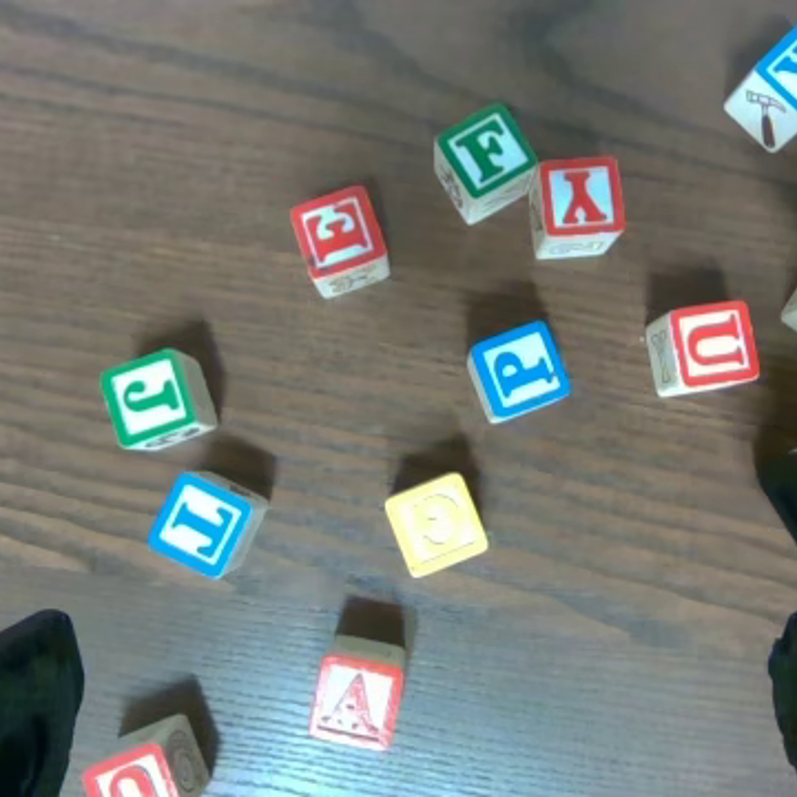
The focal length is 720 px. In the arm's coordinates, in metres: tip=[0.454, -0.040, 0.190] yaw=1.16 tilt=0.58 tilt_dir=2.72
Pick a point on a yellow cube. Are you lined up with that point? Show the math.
Yellow cube: at (430, 510)
Spot straight below the gripper: (408, 547)
Gap right in the picture ≈ 0.008 m
Gap up in the picture ≈ 0.013 m
Picture right, in the arm's axes = (cos(yaw), sin(yaw)) = (cos(1.16), sin(1.16)) = (0.399, 0.917)
Picture up, in the arm's axes = (-sin(yaw), cos(yaw)) = (-0.917, 0.399)
Move = gap right × picture right + gap up × picture up = 0.008 × (0.399, 0.917) + 0.013 × (-0.917, 0.399) = (-0.009, 0.013) m
Goal = tip + move = (0.454, -0.040) + (-0.009, 0.013) = (0.445, -0.027) m
Distance to move = √((-0.009)² + 0.013²) = 0.016 m
Lined up (within 0.02 m)? 0.016 < 0.02, so yes
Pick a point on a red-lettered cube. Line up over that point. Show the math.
Red-lettered cube: at (333, 220)
Spot straight below the gripper: (408, 547)
Gap right in the picture ≈ -0.030 m
Gap up in the picture ≈ 0.122 m
Picture right, in the arm's axes = (cos(yaw), sin(yaw)) = (cos(1.16), sin(1.16)) = (0.399, 0.917)
Picture up, in the arm's axes = (-sin(yaw), cos(yaw)) = (-0.917, 0.399)
Move = gap right × picture right + gap up × picture up = -0.030 × (0.399, 0.917) + 0.122 × (-0.917, 0.399) = (-0.124, 0.021) m
Goal = tip + move = (0.454, -0.040) + (-0.124, 0.021) = (0.330, -0.019) m
Distance to move = √((-0.124)² + 0.021²) = 0.126 m
Lined up to begin with (within 0.02 m)? 0.126 ≥ 0.02, so no
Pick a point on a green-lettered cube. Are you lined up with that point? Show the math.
Green-lettered cube: at (156, 386)
Spot straight below the gripper: (408, 547)
Gap right in the picture ≈ -0.095 m
Gap up in the picture ≈ 0.057 m
Picture right, in the arm's axes = (cos(yaw), sin(yaw)) = (cos(1.16), sin(1.16)) = (0.399, 0.917)
Picture up, in the arm's axes = (-sin(yaw), cos(yaw)) = (-0.917, 0.399)
Move = gap right × picture right + gap up × picture up = -0.095 × (0.399, 0.917) + 0.057 × (-0.917, 0.399) = (-0.090, -0.064) m
Goal = tip + move = (0.454, -0.040) + (-0.090, -0.064) = (0.364, -0.104) m
Distance to move = √((-0.090)² + (-0.064)²) = 0.110 m
Lined up (within 0.02 m)? 0.110 ≥ 0.02, so no
